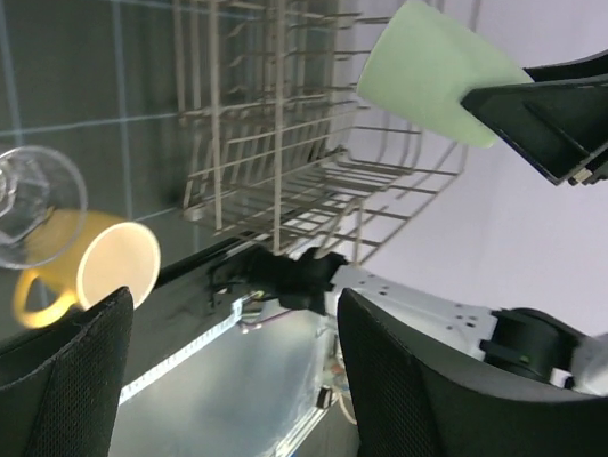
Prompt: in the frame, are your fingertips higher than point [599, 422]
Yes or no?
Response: Yes.

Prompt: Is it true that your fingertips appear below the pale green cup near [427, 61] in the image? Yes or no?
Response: Yes.

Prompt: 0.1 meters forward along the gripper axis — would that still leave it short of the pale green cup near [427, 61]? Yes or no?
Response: yes

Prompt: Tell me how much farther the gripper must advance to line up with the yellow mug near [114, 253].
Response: About 13.6 centimeters.

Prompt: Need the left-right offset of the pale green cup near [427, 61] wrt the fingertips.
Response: Something like 12.9 centimeters to the right.

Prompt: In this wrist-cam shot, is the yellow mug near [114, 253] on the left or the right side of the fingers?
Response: Left!

